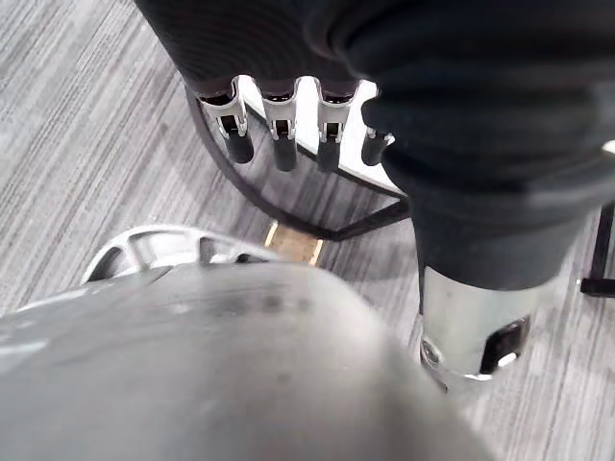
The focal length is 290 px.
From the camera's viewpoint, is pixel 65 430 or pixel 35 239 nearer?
pixel 65 430

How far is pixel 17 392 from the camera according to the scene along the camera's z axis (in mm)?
125

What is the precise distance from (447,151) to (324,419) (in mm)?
121

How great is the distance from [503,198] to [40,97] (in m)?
0.754

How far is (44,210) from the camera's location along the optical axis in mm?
506

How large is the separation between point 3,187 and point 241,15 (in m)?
0.685

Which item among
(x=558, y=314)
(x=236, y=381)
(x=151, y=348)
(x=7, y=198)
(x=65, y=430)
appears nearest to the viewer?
(x=65, y=430)

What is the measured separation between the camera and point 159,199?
550 millimetres

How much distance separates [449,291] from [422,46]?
84 mm

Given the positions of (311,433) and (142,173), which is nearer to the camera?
(311,433)

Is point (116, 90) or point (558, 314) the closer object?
point (116, 90)

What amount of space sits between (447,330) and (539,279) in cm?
4.2

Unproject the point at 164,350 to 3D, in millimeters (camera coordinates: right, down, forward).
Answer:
(-81, 59, 156)

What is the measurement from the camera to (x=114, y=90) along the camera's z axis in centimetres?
55.1

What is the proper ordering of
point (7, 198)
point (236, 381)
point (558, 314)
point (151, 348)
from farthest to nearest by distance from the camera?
point (558, 314)
point (7, 198)
point (151, 348)
point (236, 381)

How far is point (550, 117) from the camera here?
57 millimetres

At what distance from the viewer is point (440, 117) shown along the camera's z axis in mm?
64

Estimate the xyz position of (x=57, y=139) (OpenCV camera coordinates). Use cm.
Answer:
(-46.6, -17.9, 52.3)

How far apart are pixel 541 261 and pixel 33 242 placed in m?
0.688

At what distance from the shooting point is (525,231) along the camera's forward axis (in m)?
0.080

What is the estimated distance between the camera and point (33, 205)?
50.4 cm

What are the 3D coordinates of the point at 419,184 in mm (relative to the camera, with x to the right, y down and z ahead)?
(27, -14, 76)

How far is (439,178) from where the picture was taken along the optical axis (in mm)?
74
